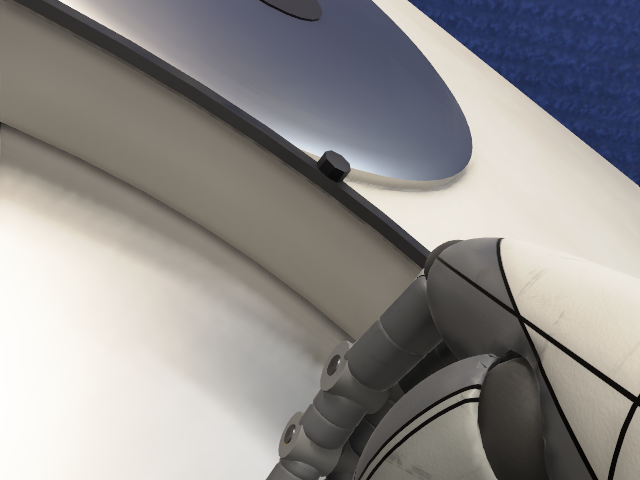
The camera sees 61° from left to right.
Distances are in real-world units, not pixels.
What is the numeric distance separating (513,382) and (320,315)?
229 mm

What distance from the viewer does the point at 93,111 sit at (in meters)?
0.264

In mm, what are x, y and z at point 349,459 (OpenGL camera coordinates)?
(10, -72, -177)

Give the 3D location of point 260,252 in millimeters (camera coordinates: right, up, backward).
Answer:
(-33, -7, -300)

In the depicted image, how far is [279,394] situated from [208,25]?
14.42 inches

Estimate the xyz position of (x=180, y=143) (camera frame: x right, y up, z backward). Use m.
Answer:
(-0.070, 0.049, -0.272)

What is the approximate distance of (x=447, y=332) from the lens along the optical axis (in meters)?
0.114

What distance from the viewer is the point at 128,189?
28.9 centimetres

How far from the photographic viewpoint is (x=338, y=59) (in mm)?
637

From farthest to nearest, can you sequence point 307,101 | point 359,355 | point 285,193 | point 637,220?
1. point 637,220
2. point 307,101
3. point 285,193
4. point 359,355

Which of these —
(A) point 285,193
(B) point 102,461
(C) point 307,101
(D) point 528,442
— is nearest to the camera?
(D) point 528,442

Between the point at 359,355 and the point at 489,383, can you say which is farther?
the point at 359,355

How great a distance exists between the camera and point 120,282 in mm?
254

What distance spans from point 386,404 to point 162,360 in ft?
0.363

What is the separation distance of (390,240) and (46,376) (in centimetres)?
15.4

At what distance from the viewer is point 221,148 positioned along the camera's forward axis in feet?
0.887

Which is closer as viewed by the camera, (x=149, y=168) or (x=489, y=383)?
(x=489, y=383)

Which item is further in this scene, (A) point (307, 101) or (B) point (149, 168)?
(A) point (307, 101)

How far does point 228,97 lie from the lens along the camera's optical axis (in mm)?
430

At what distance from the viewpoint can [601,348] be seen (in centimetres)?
7.0

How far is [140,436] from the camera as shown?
21.1cm

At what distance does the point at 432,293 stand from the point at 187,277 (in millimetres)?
182

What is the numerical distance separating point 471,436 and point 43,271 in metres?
0.212
